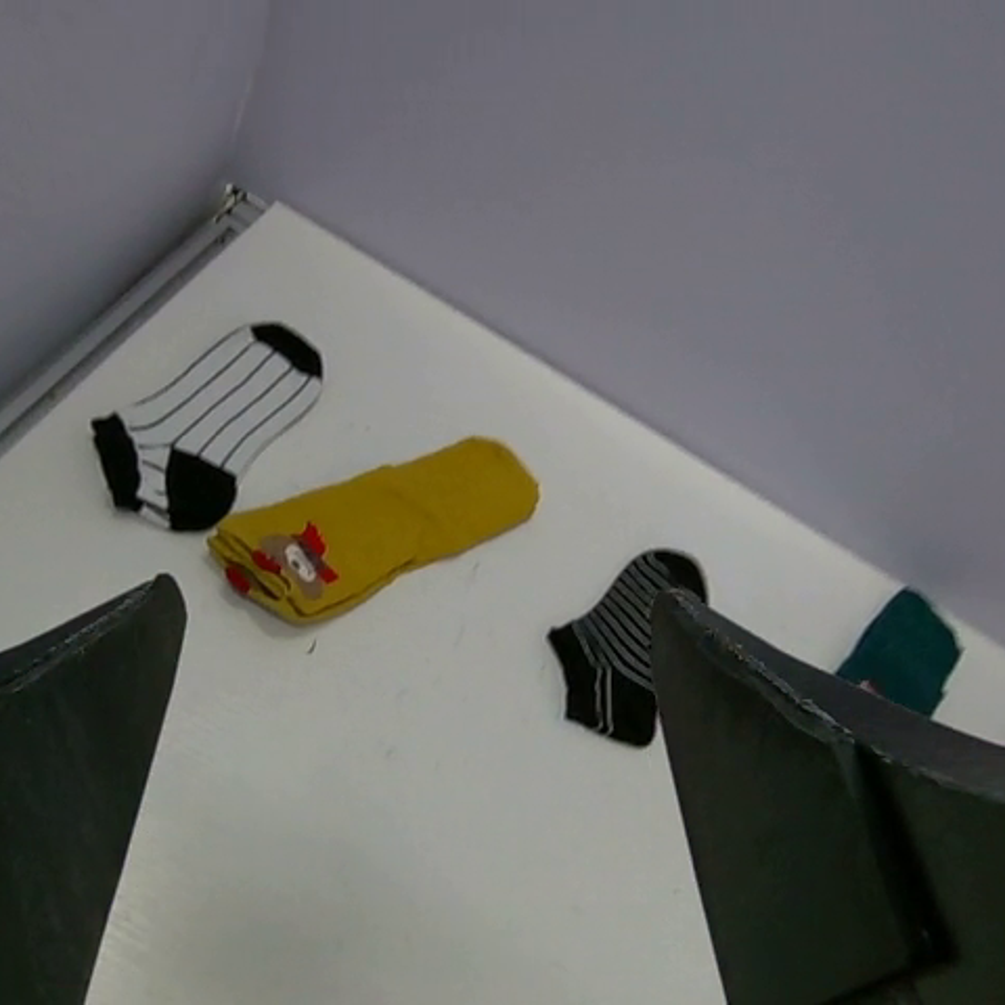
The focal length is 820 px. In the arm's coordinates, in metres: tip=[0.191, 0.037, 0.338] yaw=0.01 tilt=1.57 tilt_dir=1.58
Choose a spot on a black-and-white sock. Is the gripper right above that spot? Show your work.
Black-and-white sock: pixel (179, 449)
Going straight down, the gripper lands at: (127, 949)
Gap right in the image: about -0.042 m (measured parallel to the ground, though from here the point appears right of the landing spot)
Gap up in the image: about 0.290 m
Image right, in the arm's axes = (cos(yaw), sin(yaw)) = (cos(0.01), sin(0.01)) = (1.000, 0.010)
Image up, in the arm's axes = (-sin(yaw), cos(yaw)) = (-0.010, 1.000)
Move = gap right * image right + gap up * image up = -0.042 * (1.000, 0.010) + 0.290 * (-0.010, 1.000) = (-0.045, 0.290) m
New position = tip + move = (0.191, 0.037) + (-0.045, 0.290) = (0.146, 0.327) m
Length of the move = sqrt((-0.045)^2 + 0.290^2) = 0.293 m
Lined up (within 0.02 m)? 0.293 >= 0.02, so no
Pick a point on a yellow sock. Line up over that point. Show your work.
Yellow sock: pixel (308, 555)
Going straight down, the gripper lands at: (127, 949)
Gap right in the image: about 0.054 m
Gap up in the image: about 0.233 m
Image right, in the arm's axes = (cos(yaw), sin(yaw)) = (cos(0.01), sin(0.01)) = (1.000, 0.010)
Image up, in the arm's axes = (-sin(yaw), cos(yaw)) = (-0.010, 1.000)
Move = gap right * image right + gap up * image up = 0.054 * (1.000, 0.010) + 0.233 * (-0.010, 1.000) = (0.052, 0.234) m
New position = tip + move = (0.191, 0.037) + (0.052, 0.234) = (0.243, 0.271) m
Length of the move = sqrt(0.052^2 + 0.234^2) = 0.240 m
Already lined up (within 0.02 m)? 0.240 >= 0.02, so no
